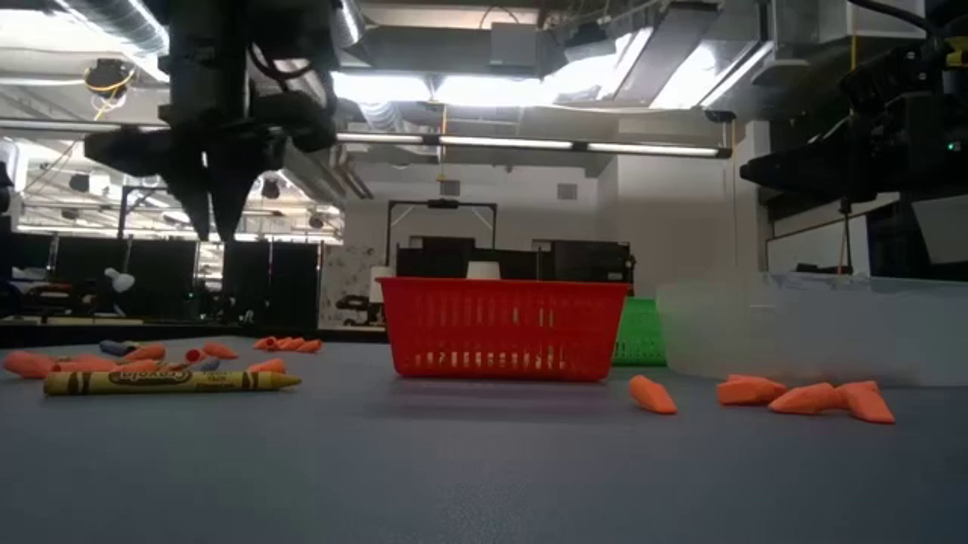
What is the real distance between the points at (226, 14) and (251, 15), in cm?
2.5
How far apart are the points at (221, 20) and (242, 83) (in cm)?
5.0
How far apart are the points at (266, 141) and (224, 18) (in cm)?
10.4
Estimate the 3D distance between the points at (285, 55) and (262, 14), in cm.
3.4
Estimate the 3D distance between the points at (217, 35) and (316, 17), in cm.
7.9
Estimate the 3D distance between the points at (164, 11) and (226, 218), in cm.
19.4
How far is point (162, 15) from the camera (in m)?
0.418
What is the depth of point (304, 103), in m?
0.365
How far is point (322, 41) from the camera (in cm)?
41.2
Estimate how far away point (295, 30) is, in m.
0.403
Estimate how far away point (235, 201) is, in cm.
38.7
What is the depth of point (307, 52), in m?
0.419
